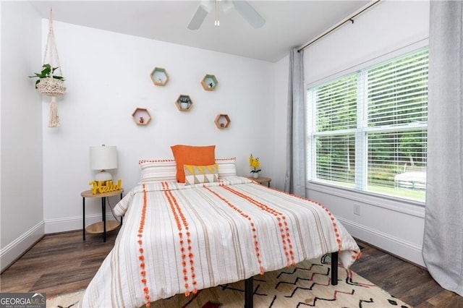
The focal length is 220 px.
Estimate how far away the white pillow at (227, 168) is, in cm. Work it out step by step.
Opposite edges: (225, 158), (225, 177)
Real size: about 26.6 cm
Apparent size = 177 - 158 = 19 px
Distance = focal length * real size / apparent size = 220 * 26.6 / 19 = 308.0 cm
